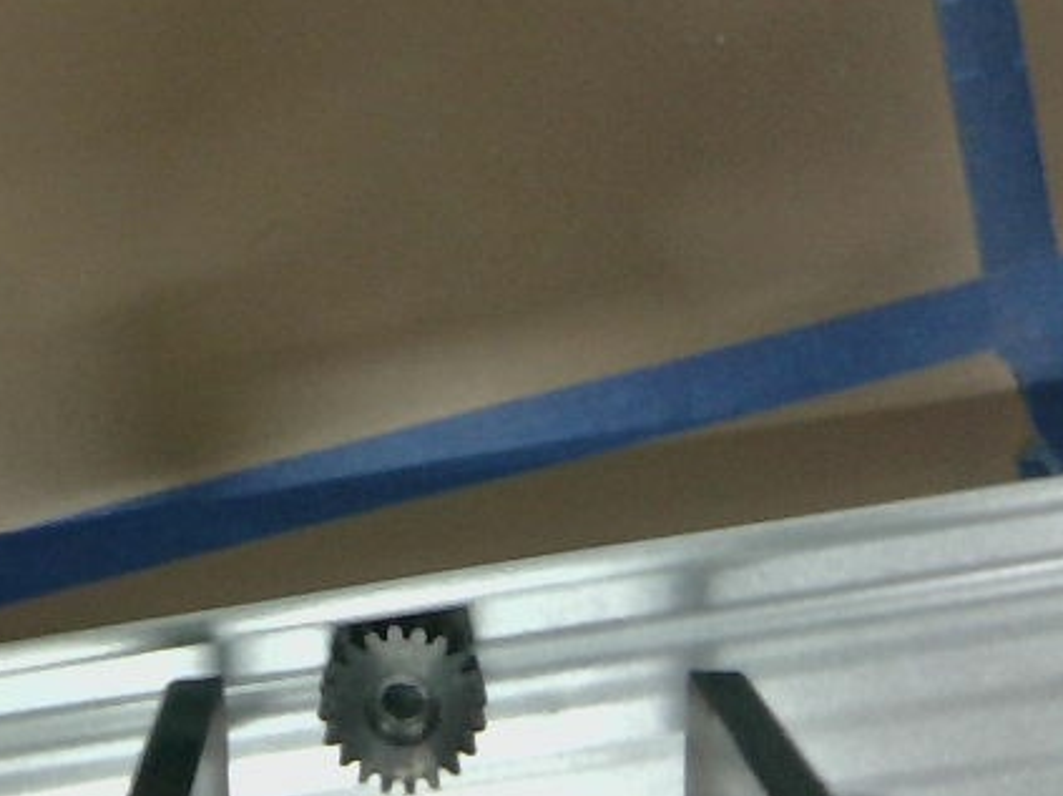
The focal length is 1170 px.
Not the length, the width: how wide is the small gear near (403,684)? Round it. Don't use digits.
two centimetres
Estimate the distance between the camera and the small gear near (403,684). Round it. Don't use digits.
fifteen centimetres
